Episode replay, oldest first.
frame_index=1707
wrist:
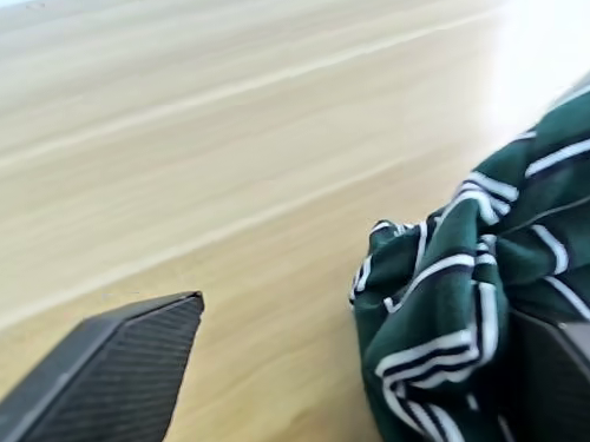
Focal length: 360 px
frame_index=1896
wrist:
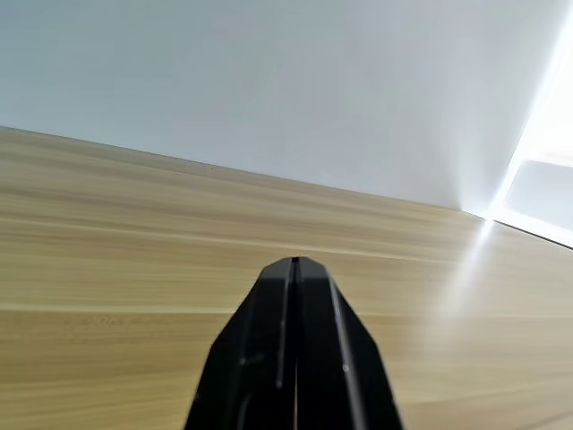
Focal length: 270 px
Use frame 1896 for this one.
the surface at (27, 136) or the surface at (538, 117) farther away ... The surface at (538, 117)
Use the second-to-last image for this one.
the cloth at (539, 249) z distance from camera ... 0.08 m
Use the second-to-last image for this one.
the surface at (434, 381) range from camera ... 0.07 m
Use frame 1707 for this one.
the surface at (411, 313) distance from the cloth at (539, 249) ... 0.03 m
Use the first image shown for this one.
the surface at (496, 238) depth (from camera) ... 0.08 m
